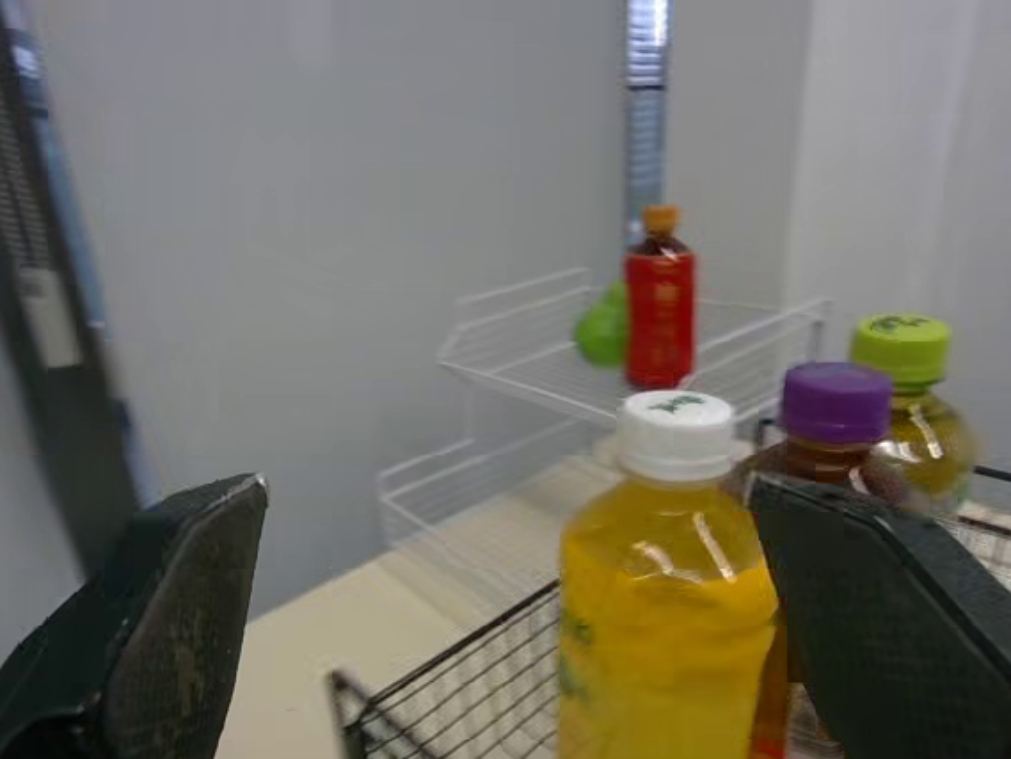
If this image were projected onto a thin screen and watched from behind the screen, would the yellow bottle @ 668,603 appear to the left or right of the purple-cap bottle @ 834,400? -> right
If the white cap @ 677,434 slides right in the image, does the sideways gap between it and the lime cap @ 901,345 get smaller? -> yes
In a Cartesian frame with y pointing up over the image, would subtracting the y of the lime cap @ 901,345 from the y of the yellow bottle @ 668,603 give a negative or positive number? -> negative
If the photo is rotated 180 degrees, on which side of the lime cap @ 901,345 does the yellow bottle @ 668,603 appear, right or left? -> right
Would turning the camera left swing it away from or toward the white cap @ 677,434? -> away from
